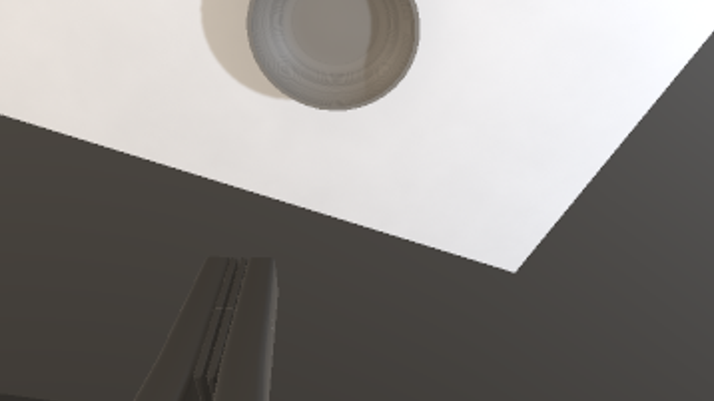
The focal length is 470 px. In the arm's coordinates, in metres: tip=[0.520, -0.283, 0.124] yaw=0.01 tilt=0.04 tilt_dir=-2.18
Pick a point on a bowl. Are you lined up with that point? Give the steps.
Bowl: at (334, 26)
Spot straight below the gripper: (321, 8)
Gap right in the picture ≈ 0.008 m
Gap up in the picture ≈ -0.012 m
Picture right, in the arm's axes = (cos(yaw), sin(yaw)) = (cos(0.01), sin(0.01)) = (1.000, 0.010)
Picture up, in the arm's axes = (-sin(yaw), cos(yaw)) = (-0.010, 1.000)
Move = gap right × picture right + gap up × picture up = 0.008 × (1.000, 0.010) + (-0.012) × (-0.010, 1.000) = (0.008, -0.012) m
Goal = tip + move = (0.520, -0.283) + (0.008, -0.012) = (0.528, -0.295) m
Distance to move = √(0.008² + (-0.012)²) = 0.014 m
Lined up (within 0.02 m)? 0.014 < 0.02, so yes
